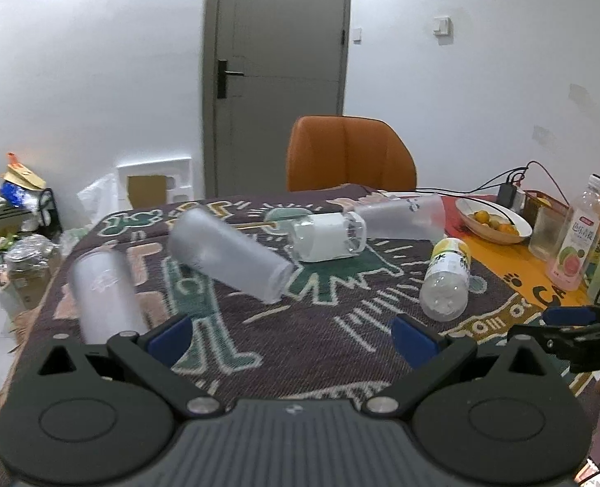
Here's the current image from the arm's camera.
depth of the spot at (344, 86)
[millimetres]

approx. 1738 millimetres

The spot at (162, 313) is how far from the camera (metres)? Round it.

approx. 0.32 metres

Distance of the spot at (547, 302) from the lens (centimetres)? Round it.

approx. 39 centimetres

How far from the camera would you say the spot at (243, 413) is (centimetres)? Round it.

approx. 6 centimetres

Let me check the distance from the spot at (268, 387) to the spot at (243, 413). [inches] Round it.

approx. 9 inches

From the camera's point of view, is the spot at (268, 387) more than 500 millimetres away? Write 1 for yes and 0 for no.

0

